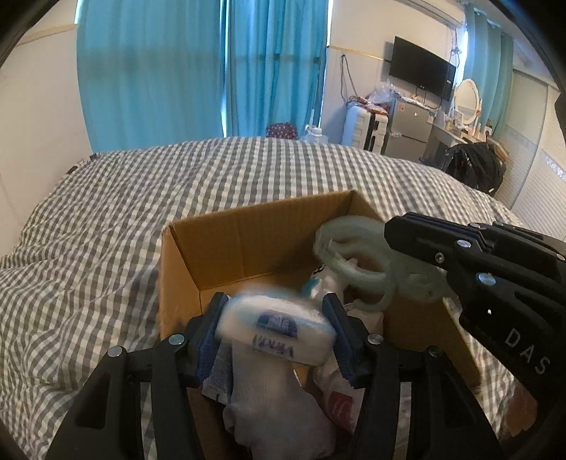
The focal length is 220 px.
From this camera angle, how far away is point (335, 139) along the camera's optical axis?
72.88 inches

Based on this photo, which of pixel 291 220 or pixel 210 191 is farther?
pixel 210 191

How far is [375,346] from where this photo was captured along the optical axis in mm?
69

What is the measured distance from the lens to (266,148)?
42.4 centimetres

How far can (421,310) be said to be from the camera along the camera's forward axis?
137 mm

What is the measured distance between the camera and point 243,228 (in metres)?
0.19

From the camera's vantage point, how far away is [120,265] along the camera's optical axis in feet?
0.74

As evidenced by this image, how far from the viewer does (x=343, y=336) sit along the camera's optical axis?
0.08 meters

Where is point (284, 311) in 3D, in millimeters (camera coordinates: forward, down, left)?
(93, 31, -4)

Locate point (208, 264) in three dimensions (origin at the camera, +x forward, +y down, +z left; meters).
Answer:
(0.208, 0.022, 0.066)

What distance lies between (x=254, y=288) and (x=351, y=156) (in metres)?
0.34

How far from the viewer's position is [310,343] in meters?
0.09

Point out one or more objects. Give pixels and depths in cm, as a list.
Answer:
- open brown cardboard box (247, 233): 19.5 cm
- soft white-and-blue tissue pack (276, 327): 8.8 cm

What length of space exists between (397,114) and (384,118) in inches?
5.47

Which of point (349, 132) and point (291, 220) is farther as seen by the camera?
point (349, 132)

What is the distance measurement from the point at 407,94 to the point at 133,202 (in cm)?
220.6

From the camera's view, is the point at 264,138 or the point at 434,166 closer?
the point at 264,138

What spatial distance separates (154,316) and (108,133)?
30.74 inches
